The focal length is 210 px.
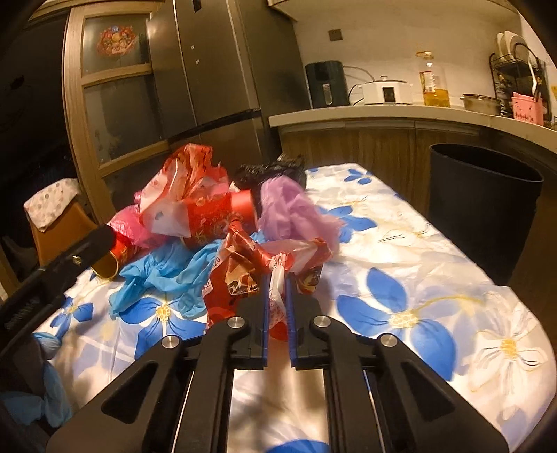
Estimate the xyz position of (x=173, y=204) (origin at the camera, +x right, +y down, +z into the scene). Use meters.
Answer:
(-0.097, -0.023, 0.185)

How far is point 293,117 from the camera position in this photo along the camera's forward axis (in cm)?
85.4

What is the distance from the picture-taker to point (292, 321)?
0.082m

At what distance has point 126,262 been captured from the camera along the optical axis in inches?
8.88

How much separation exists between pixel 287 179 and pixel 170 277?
159mm

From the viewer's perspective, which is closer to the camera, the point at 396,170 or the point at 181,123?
the point at 396,170

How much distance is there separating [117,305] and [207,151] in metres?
0.201

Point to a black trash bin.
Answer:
(484, 209)

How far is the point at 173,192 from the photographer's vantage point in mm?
190

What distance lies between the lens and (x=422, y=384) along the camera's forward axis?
4.3cm

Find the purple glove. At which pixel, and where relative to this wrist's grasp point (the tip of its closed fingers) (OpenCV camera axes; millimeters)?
(292, 206), offset (13, -57, 64)

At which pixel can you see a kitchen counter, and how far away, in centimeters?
(383, 113), 66.3 centimeters

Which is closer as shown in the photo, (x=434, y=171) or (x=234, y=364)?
(x=234, y=364)

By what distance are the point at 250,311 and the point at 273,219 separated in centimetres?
11.3

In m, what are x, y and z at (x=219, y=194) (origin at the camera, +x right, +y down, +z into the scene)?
(-0.060, -0.036, 0.218)

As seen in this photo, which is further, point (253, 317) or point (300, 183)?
point (300, 183)

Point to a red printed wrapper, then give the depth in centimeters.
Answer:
[240, 279], 13.2 centimeters

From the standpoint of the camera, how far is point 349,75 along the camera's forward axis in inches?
40.98

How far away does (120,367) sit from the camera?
0.369ft

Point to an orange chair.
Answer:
(59, 230)

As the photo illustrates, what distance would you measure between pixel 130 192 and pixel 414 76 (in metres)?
1.855

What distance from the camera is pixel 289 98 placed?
1.039m
